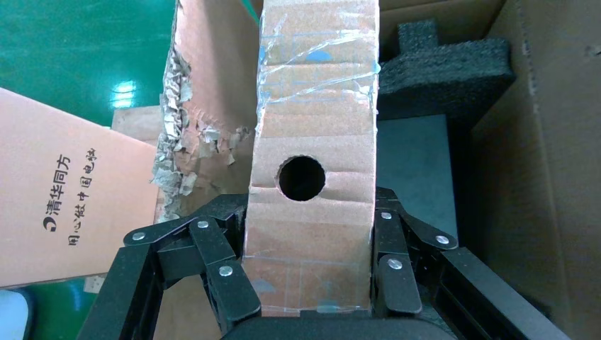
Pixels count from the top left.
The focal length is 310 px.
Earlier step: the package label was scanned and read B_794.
**Question:** Give me the range from the camera to the carton at pixel (538, 176). I need it in meters. No need to be exact.
**Answer:** around 0.29 m

**Question:** Between the surface at (98, 324) and the surface at (2, 115), which is further from where the shot was taken?
**Answer:** the surface at (2, 115)

**Question:** Distance from camera: which is greater, the point at pixel (312, 156) or the surface at (119, 22)?
**Answer:** the surface at (119, 22)

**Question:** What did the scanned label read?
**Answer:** B_794

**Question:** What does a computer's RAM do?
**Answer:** It temporarily holds the data and programs the computer is currently using.

**Question:** How far does the surface at (102, 187) lie from the point of view of this shot in meters? No need to be exact.
**Answer:** around 0.83 m

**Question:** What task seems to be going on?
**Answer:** Packing or unpacking a cardboard box

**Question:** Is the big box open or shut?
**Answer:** Open

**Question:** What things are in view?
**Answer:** Cardboard pieces, an open box, black foam, gripper fingers, green surface

